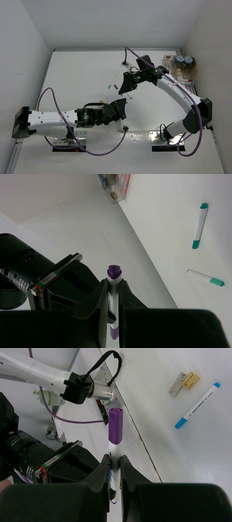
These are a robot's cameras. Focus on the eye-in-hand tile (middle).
Looking at the surface at x=147, y=284 and the purple-tipped pen @ x=113, y=301, what sits nearer the lens is the purple-tipped pen @ x=113, y=301.
In this image, the depth of the surface at x=212, y=176 is roughly 0.261 m.
The z-distance from the camera to the surface at x=113, y=204 is 0.890 m.
Measured from the camera, the surface at x=89, y=251 is 0.828 m away.
The difference in camera distance, the surface at x=123, y=263 minus the surface at x=228, y=184, is 0.575 m.
Along the camera's viewing axis, the surface at x=69, y=245 is 0.832 m out.
A string stretched from the surface at x=69, y=245 to the purple-tipped pen @ x=113, y=301 would measure 0.729 m.
